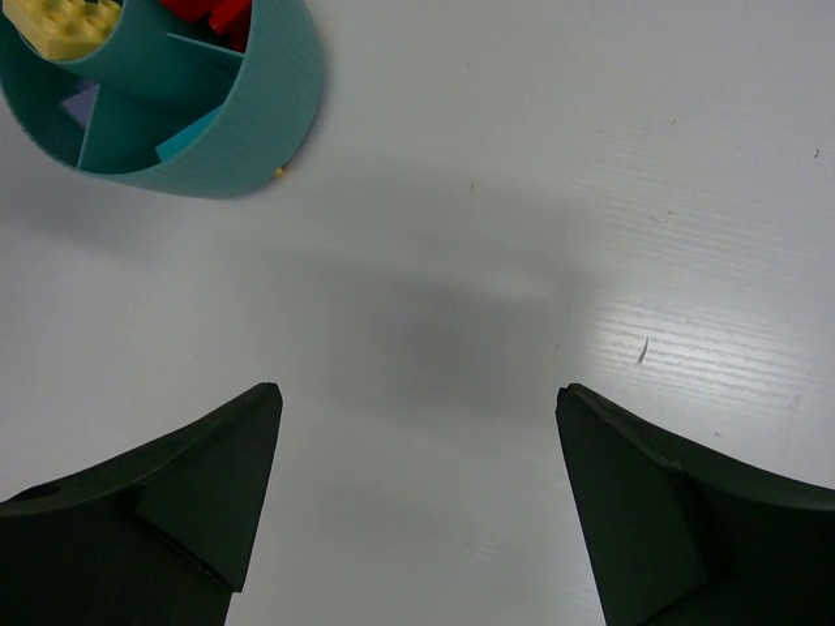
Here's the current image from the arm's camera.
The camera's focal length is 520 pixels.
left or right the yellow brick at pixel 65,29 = left
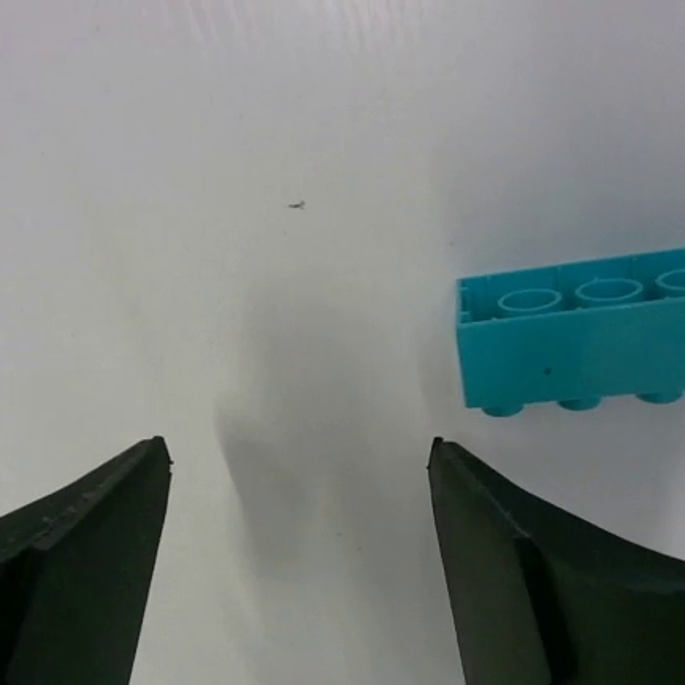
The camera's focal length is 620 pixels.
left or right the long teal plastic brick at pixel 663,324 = right
